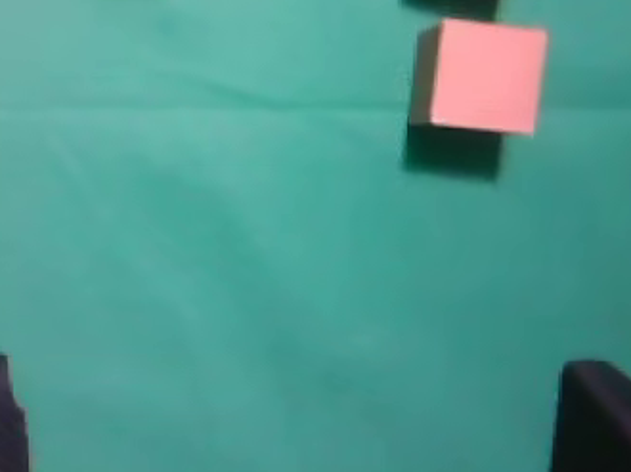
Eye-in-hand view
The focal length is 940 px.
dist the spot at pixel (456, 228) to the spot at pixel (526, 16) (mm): 70
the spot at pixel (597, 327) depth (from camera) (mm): 300
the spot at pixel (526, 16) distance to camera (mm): 288
